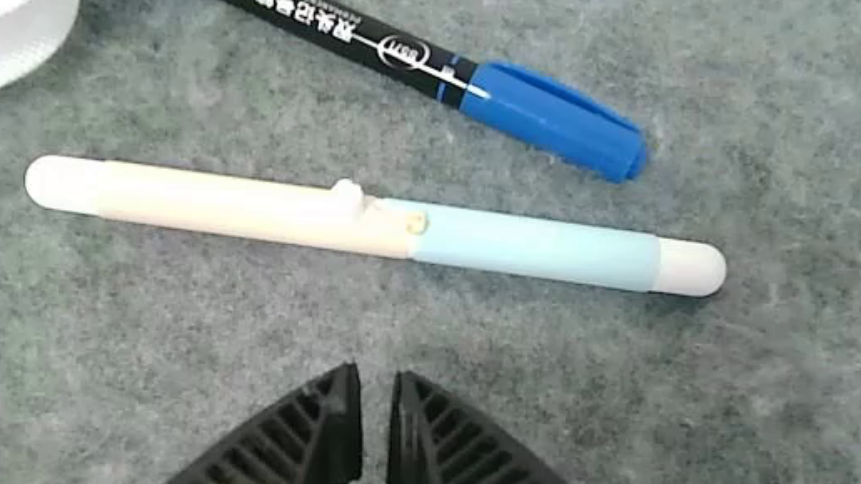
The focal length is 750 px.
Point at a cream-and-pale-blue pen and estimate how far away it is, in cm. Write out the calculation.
Pixel: (372, 222)
Opposite edges: (27, 172), (725, 267)
Span in pixels = sqrt((725 - 27)**2 + (267 - 172)**2) = 704 px
Physical span ~ 14.4 cm
Distance = focal length * physical span / span in pixels = 750 * 14.4 / 704 = 15.3 cm
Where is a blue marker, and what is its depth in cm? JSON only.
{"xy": [356, 39], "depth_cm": 16.8}
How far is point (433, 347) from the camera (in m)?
0.154
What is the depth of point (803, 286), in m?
0.161
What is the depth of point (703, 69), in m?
0.176
